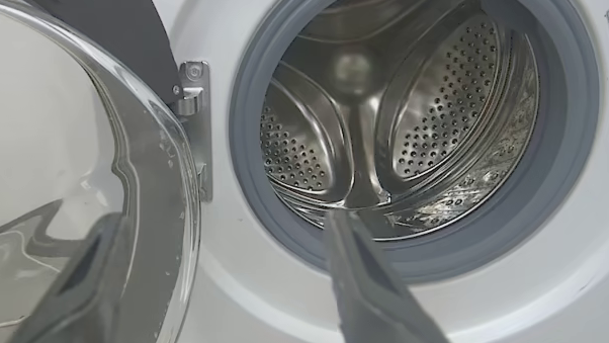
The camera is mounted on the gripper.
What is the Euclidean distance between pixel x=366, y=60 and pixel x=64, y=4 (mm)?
626
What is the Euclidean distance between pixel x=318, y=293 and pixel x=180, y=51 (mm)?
297
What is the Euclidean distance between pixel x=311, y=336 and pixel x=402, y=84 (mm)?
479
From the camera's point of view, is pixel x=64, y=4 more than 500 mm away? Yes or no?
No
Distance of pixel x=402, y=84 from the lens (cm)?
86.9
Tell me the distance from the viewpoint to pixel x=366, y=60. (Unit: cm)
86.3
